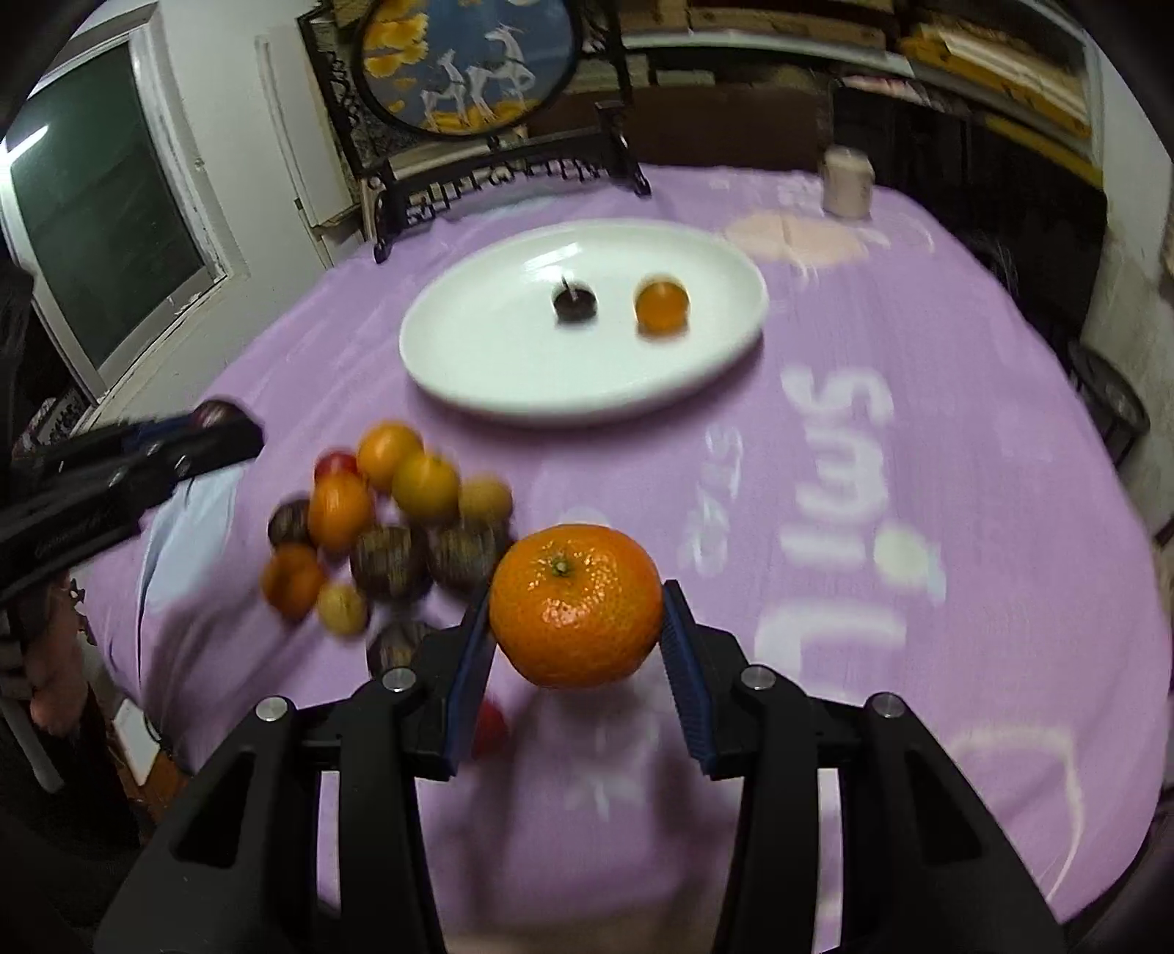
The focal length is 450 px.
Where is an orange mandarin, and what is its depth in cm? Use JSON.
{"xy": [577, 605], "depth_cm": 9.9}
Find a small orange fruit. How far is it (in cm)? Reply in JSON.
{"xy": [662, 304], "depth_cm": 26.5}
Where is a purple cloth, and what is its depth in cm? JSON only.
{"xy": [916, 456], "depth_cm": 19.6}
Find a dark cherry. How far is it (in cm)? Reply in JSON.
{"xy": [574, 303], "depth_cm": 29.7}
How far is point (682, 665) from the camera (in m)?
0.085
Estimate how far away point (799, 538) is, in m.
0.184
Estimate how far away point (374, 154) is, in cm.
123.4
